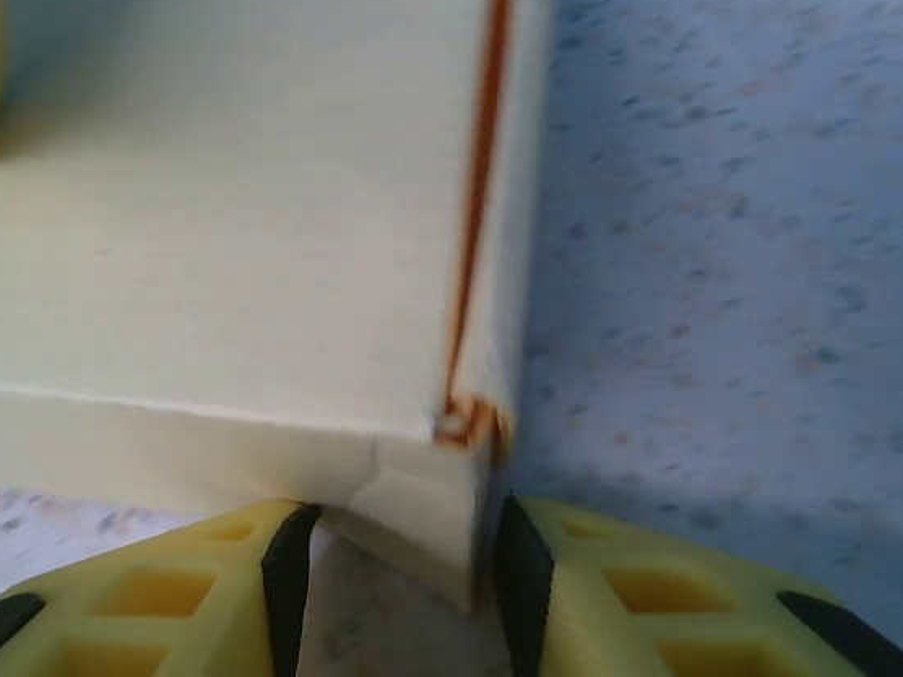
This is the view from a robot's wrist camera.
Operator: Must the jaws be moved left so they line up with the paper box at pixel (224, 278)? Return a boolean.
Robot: True
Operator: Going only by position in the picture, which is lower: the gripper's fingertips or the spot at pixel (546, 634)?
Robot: The spot at pixel (546, 634).
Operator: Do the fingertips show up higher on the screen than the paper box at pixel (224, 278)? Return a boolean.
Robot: False.
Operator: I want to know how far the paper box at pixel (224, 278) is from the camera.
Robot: Approximately 7.7 cm.
